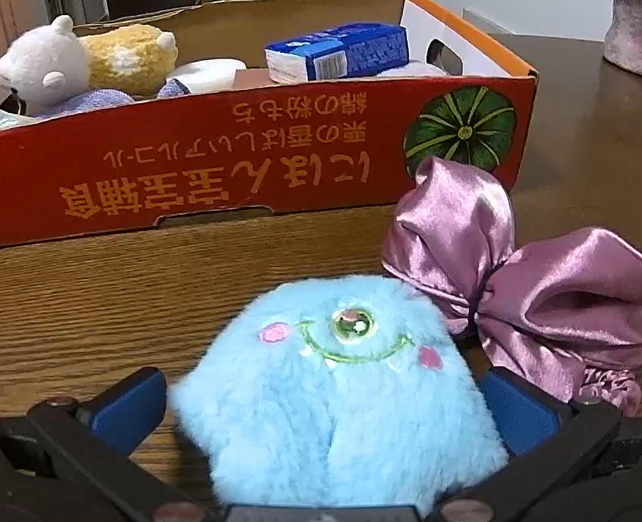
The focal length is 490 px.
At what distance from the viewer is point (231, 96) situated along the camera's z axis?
19.9cm

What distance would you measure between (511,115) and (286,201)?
0.394 feet

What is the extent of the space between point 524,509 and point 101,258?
219 millimetres

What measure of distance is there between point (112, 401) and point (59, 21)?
0.267 metres

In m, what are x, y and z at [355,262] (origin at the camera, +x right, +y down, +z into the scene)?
(0.015, 0.001, 0.221)

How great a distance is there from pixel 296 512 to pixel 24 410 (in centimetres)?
15.2

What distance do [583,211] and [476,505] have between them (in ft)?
0.763

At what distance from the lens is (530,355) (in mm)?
140

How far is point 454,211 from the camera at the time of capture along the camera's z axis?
0.528 feet

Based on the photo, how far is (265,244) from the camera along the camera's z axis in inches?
9.14

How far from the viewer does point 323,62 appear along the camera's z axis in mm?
262

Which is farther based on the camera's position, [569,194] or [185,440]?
[569,194]

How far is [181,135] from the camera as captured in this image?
209 millimetres

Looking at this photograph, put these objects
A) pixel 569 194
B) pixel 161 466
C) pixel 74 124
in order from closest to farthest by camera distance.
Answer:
pixel 161 466
pixel 74 124
pixel 569 194

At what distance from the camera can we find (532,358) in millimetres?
139

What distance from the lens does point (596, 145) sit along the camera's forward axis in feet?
1.014

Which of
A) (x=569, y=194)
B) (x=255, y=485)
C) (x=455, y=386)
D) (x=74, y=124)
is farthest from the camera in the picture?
(x=569, y=194)

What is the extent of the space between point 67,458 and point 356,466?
0.209ft

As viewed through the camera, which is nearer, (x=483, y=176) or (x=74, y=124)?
(x=483, y=176)

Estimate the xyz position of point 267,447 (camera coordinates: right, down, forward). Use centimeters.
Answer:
(-1.2, 4.3, 10.9)

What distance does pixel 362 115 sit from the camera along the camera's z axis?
0.706 feet

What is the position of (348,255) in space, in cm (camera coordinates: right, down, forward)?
(1.2, -0.3, 22.5)

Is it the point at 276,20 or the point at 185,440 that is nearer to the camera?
the point at 185,440
